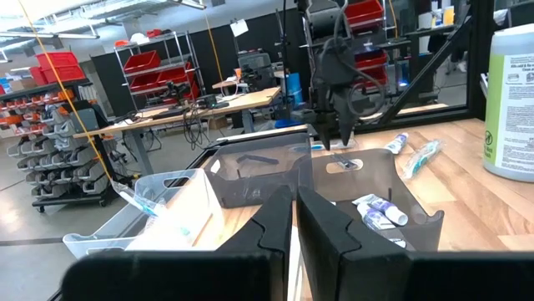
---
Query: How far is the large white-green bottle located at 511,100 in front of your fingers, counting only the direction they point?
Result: 280 mm
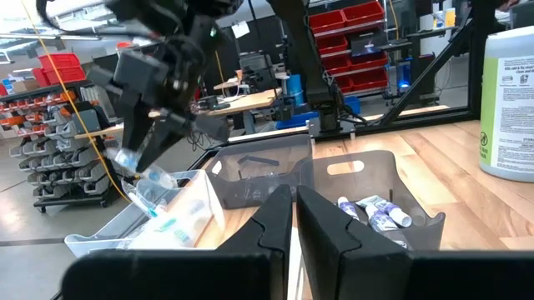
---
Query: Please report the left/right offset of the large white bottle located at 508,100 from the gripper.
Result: right by 326 mm
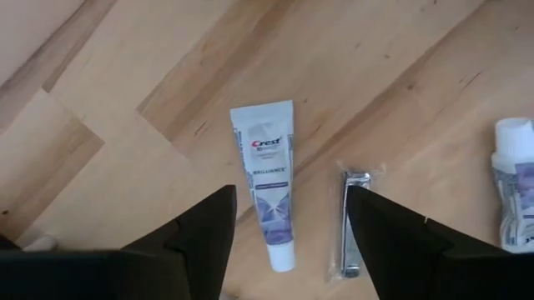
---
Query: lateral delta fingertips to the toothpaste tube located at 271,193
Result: left by 9 mm
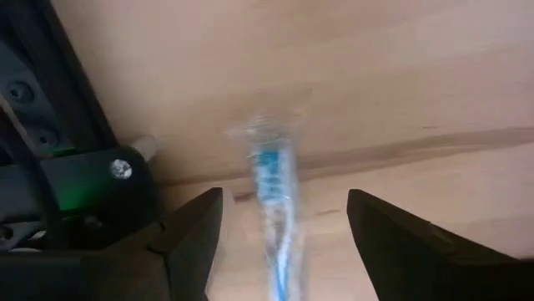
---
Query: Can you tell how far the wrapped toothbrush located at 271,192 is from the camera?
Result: 151 mm
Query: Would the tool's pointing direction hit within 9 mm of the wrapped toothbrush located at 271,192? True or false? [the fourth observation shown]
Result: false
